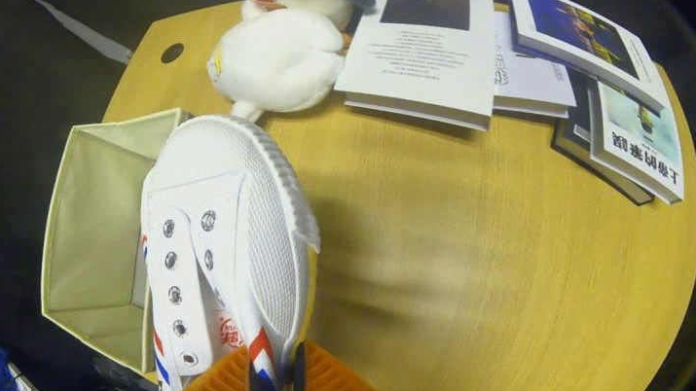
measured depth of the shoe at pixel (x=224, y=245): 118 mm.
straight-line distance the shoe at pixel (x=224, y=245) to the point at (x=484, y=147): 294 mm.
the open box at pixel (x=94, y=235) depth (from camera): 310 mm.
